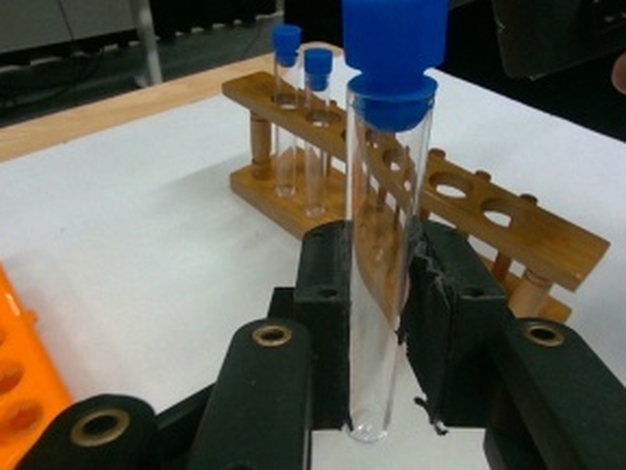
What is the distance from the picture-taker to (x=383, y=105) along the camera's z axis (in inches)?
2.55

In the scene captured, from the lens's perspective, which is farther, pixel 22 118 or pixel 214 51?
pixel 214 51

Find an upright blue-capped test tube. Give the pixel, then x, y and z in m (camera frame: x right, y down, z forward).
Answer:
(385,236), at (0.012, 0.000, 0.079)

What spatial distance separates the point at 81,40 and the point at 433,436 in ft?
7.503

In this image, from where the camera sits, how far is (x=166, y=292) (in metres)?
0.286

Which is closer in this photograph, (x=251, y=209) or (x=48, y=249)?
(x=48, y=249)

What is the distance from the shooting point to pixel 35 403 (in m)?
0.178

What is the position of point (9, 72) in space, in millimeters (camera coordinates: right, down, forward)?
(-1200, -642, 1932)

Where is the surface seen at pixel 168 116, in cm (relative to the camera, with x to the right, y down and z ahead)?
(-13.5, -11.1, 45.3)

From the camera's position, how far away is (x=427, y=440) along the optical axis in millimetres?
221

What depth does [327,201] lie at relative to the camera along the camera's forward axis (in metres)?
0.338

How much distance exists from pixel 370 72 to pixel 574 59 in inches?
3.41

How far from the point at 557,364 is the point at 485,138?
421 millimetres

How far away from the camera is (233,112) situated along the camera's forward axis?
18.31 inches

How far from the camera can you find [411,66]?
2.45 inches

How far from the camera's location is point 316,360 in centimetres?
8.0

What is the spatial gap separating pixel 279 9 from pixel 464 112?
248.2 cm

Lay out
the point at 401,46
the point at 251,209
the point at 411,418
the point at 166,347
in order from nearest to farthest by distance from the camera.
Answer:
1. the point at 401,46
2. the point at 411,418
3. the point at 166,347
4. the point at 251,209
